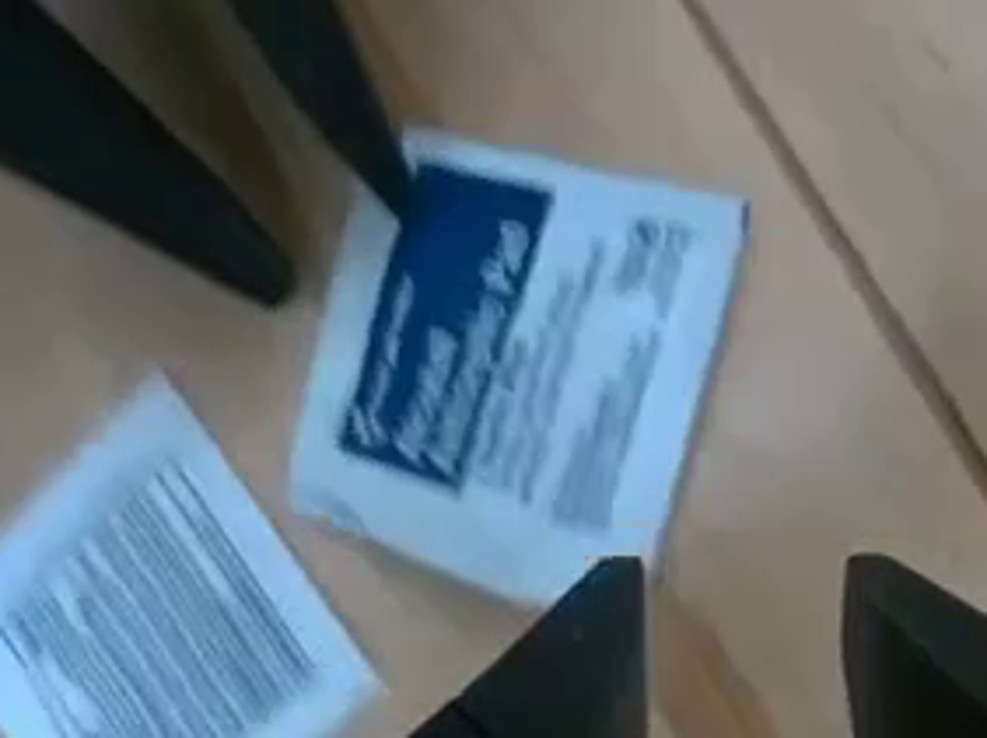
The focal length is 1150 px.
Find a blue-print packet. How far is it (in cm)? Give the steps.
Position in the image: (523, 358)
Edge pixels: (463, 578), (563, 166)
Span in the image = sqrt((563 - 463)**2 + (578 - 166)**2) = 424 px
Real span ~ 5.0 cm
Depth = focal length * real span / span in the image = 1150 * 5.0 / 424 = 13.6 cm
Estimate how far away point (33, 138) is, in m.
0.119
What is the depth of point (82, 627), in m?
0.151
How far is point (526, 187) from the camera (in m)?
0.136
